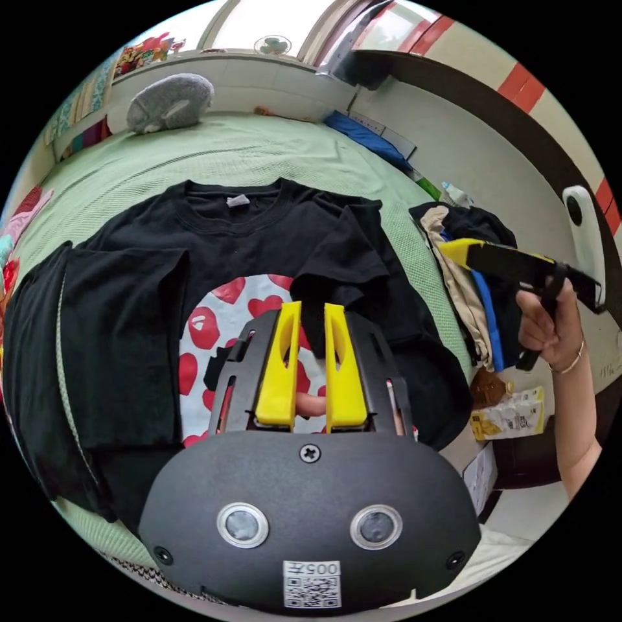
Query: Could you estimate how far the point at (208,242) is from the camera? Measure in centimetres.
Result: 21
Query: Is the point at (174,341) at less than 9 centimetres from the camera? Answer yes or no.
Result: No.
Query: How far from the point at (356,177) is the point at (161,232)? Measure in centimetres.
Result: 52
